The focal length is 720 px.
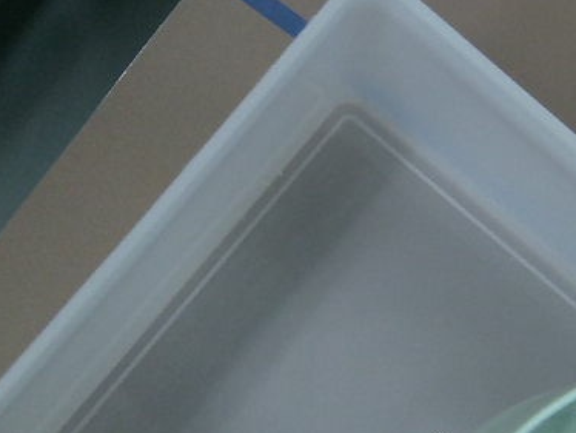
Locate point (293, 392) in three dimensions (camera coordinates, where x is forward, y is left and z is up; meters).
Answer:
(0.307, -0.002, -0.076)

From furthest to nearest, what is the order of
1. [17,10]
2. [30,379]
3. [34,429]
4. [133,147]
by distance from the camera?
1. [17,10]
2. [133,147]
3. [34,429]
4. [30,379]

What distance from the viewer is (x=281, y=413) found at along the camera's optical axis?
306mm

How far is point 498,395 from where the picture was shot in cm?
30.8

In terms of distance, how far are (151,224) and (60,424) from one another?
0.448ft

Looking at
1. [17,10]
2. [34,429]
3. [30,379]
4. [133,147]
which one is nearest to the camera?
[30,379]

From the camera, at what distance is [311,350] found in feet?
1.015

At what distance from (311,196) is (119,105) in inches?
3.60

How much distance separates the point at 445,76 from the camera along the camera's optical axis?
0.246 m

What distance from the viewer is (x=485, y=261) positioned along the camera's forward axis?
31.5cm

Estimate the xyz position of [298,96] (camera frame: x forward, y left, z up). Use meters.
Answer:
(0.287, -0.004, 0.047)

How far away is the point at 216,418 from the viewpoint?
306 mm

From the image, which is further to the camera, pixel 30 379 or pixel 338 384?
pixel 338 384

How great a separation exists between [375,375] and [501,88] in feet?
0.471

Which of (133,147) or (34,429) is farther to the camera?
(133,147)

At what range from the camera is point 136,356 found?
30.9cm

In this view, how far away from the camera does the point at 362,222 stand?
0.316 m

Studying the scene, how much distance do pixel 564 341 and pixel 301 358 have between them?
119mm

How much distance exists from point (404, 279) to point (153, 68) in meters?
0.143

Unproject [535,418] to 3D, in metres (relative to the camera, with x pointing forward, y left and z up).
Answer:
(0.165, -0.059, -0.048)

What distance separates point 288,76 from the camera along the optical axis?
0.744 ft

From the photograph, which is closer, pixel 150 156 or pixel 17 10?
pixel 150 156

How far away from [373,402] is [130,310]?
11.0 cm
